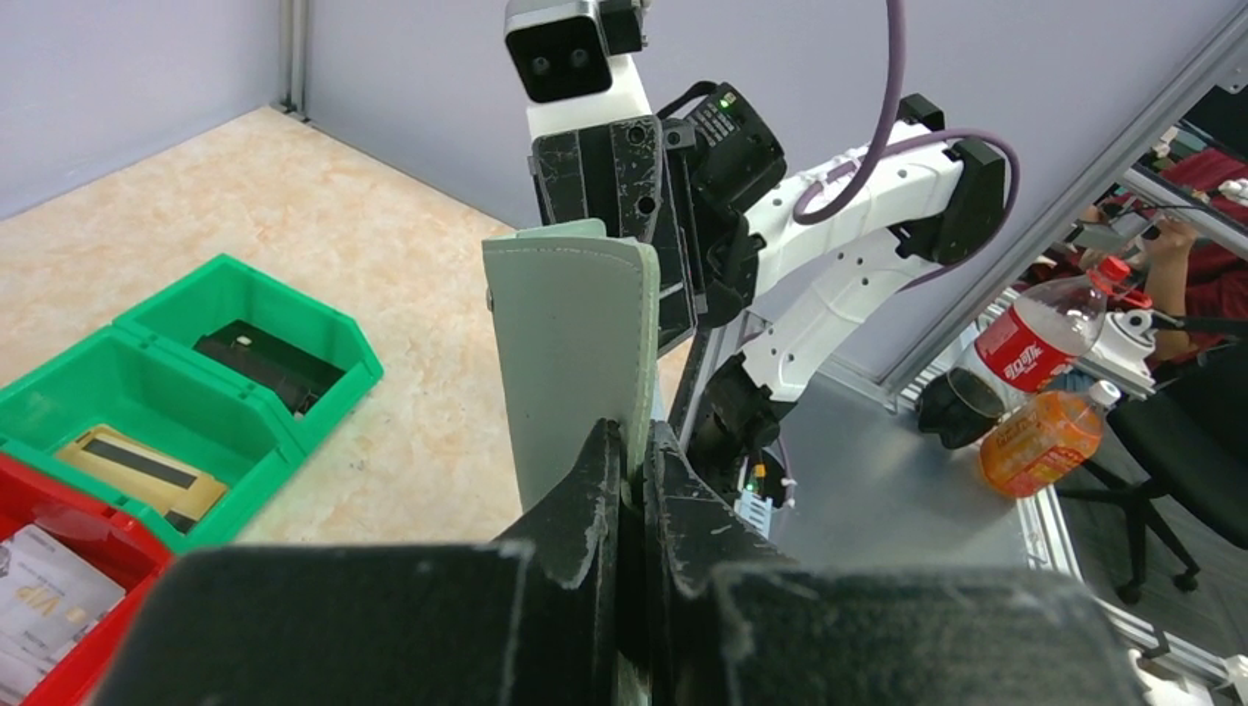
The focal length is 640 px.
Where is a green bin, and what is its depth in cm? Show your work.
Location: (115, 383)
Endpoints: (107, 502), (187, 363)
Span in the image = √((187 − 107)² + (502 − 363)²) = 160 px
True span ≈ 12.2 cm
Distance = focal length × true span ÷ span in the image = 640 × 12.2 ÷ 160 = 48.8 cm
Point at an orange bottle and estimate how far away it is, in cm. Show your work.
Location: (1047, 440)
Endpoints: (989, 482), (1116, 386)
Span in the image = √((1116 − 989)² + (482 − 386)²) = 159 px
True span ≈ 20.5 cm
Distance = focal length × true span ÷ span in the image = 640 × 20.5 ÷ 159 = 82.5 cm
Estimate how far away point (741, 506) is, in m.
0.73
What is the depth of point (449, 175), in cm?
98.2
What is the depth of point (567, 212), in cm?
28.1
